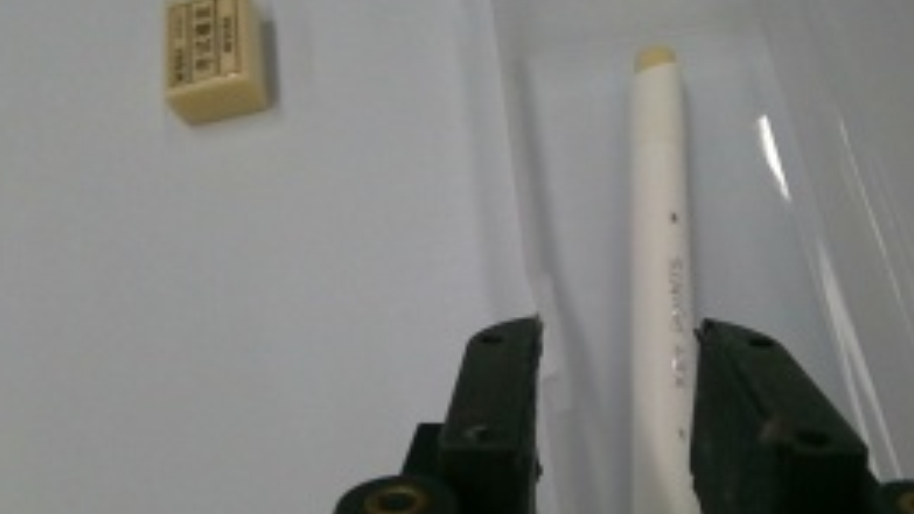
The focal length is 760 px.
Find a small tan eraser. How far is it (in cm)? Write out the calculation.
Pixel: (215, 54)
Endpoints: (164, 62), (262, 49)
Size in the image = sqrt((262 - 164)**2 + (62 - 49)**2) = 99 px
Physical size ~ 2.4 cm
Depth = focal length * physical size / size in the image = 760 * 2.4 / 99 = 18.4 cm
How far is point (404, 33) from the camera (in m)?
0.206
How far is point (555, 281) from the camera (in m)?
0.175
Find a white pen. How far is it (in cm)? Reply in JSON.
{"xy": [663, 347], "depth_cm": 16.1}
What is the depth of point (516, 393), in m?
0.082
